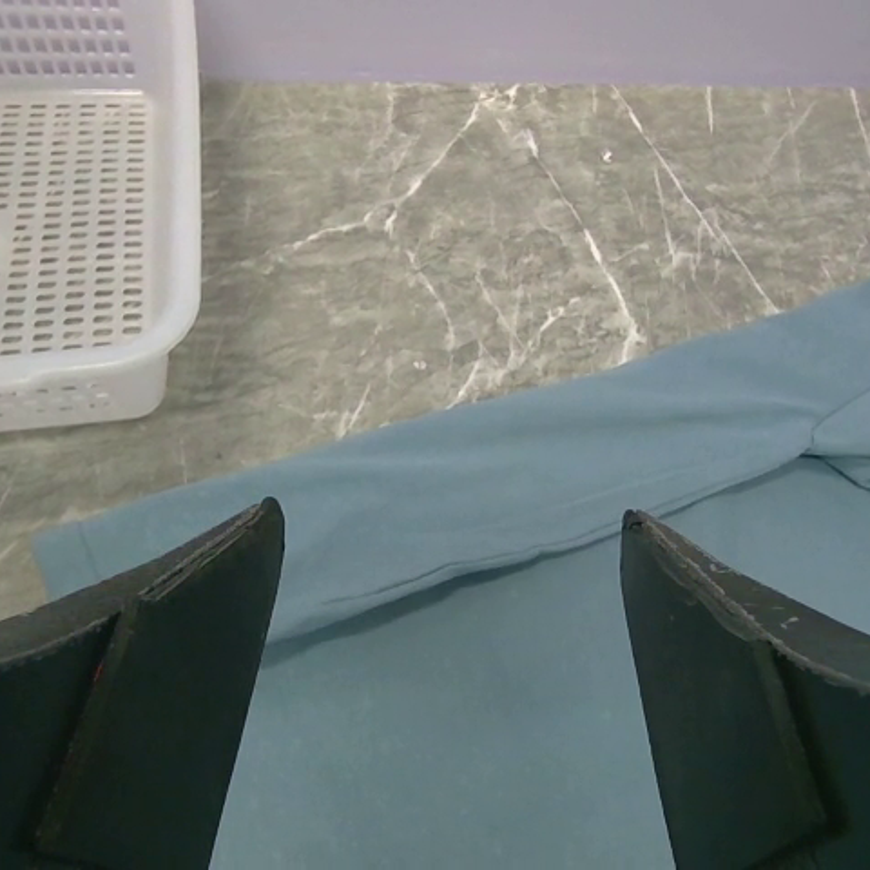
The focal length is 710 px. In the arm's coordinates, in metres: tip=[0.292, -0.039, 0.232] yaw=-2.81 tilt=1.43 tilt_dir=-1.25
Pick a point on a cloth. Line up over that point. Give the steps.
Cloth: at (446, 720)
Where the gripper would land: (399, 715)
Gap right in the image ≈ 0.023 m
Gap up in the image ≈ -0.001 m
Image right, in the arm's axes = (cos(yaw), sin(yaw)) = (cos(-2.81), sin(-2.81)) = (-0.946, -0.326)
Image up, in the arm's axes = (-sin(yaw), cos(yaw)) = (0.326, -0.946)
Move = gap right · image right + gap up · image up = 0.023 · (-0.946, -0.326) + (-0.001) · (0.326, -0.946) = (-0.022, -0.007) m
Target = tip + move = (0.292, -0.039) + (-0.022, -0.007) = (0.270, -0.046) m
Length of the move = √((-0.022)² + (-0.007)²) = 0.023 m
Already lined up (within 0.02 m)? 0.023 ≥ 0.02, so no
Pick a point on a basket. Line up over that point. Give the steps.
Basket: at (51, 243)
Where the gripper would land: (399, 715)
Gap right in the image ≈ -0.232 m
Gap up in the image ≈ 0.259 m
Image right, in the arm's axes = (cos(yaw), sin(yaw)) = (cos(-2.81), sin(-2.81)) = (-0.946, -0.326)
Image up, in the arm's axes = (-sin(yaw), cos(yaw)) = (0.326, -0.946)
Move = gap right · image right + gap up · image up = -0.232 · (-0.946, -0.326) + 0.259 · (0.326, -0.946) = (0.304, -0.169) m
Target = tip + move = (0.292, -0.039) + (0.304, -0.169) = (0.596, -0.208) m
Length of the move = √(0.304² + (-0.169)²) = 0.348 m
Already lined up (within 0.02 m)? 0.348 ≥ 0.02, so no
